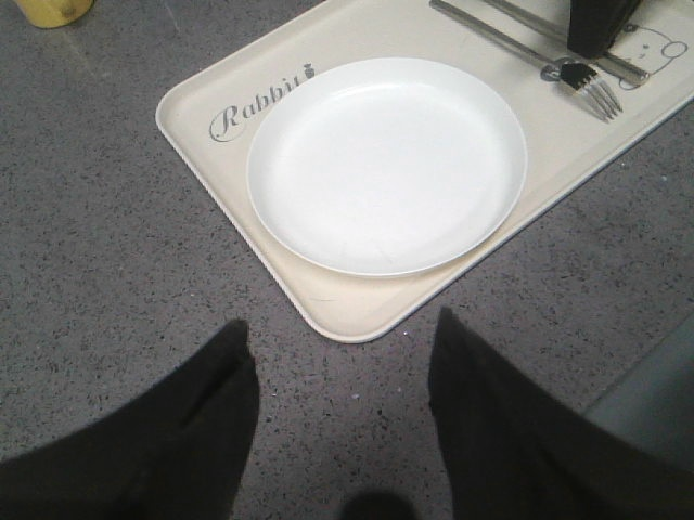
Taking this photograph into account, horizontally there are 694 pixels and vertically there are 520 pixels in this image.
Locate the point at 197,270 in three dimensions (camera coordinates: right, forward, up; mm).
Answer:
(-97, 344, -22)

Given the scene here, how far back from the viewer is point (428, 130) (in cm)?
37.5

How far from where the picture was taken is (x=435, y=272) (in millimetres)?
318

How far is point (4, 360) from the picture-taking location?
0.33 meters

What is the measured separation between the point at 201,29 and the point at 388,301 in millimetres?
318

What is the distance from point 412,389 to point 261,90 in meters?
0.26

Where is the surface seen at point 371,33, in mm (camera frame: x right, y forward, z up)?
(20, 443, 169)

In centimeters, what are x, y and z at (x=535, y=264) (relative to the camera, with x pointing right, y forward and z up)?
(11.0, 31.4, -1.7)

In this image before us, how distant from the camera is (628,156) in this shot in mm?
345

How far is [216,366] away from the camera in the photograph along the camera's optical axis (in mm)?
95

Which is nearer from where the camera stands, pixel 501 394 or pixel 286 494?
pixel 501 394

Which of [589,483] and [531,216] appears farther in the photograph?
[531,216]

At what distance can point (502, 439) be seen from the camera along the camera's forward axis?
0.274 ft

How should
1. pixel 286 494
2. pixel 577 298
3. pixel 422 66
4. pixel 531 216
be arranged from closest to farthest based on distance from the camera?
1. pixel 286 494
2. pixel 577 298
3. pixel 531 216
4. pixel 422 66

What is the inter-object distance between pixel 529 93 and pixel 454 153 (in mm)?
78

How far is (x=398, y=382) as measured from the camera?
0.945 feet

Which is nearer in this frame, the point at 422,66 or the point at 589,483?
the point at 589,483

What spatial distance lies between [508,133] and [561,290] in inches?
4.39

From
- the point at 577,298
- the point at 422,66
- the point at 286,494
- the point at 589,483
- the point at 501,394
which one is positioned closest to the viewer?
the point at 589,483

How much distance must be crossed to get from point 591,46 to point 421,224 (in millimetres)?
180

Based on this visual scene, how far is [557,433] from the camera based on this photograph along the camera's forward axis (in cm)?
7.5

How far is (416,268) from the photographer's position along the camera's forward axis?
1.019 feet

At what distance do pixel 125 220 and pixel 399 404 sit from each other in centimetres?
22.7
